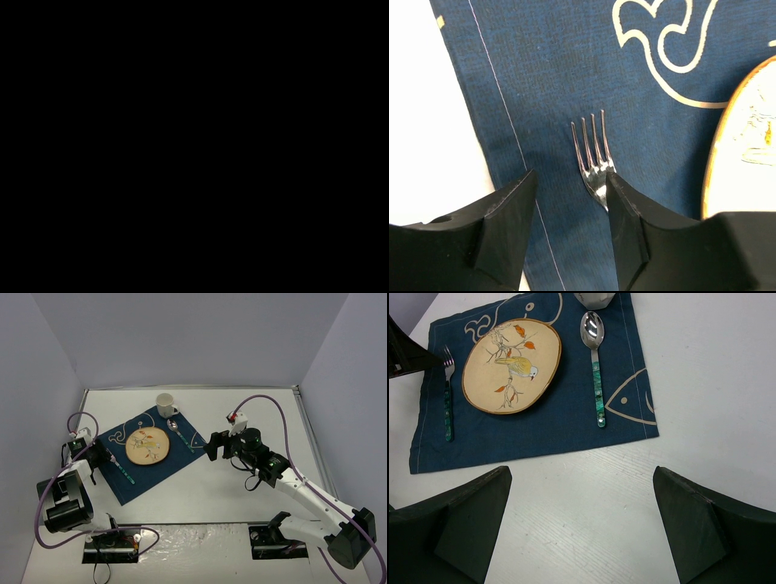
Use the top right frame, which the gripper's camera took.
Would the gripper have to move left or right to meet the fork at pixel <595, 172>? I'm going with right.
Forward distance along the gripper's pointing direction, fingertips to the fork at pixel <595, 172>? Around 1.0 cm forward.
